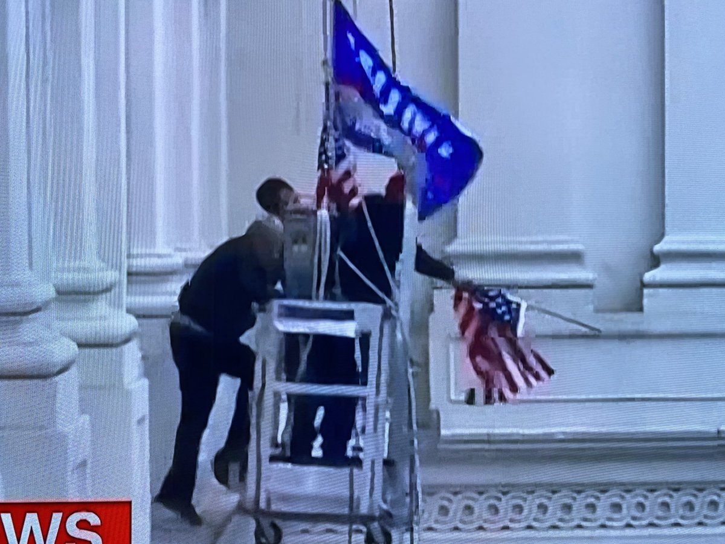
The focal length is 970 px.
Tell which of the black shoe at (180, 509) and the man in dark jacket at (221, 341) is physically bigger. Reply in plain English.
Looks like the man in dark jacket.
To pick up the man in dark jacket at (221, 341), how wide is it across? Reply in plain English.
0.42 m, roughly.
Camera distance of the man in dark jacket at (221, 341)? Reply in plain English.
I'd estimate 4.86 m.
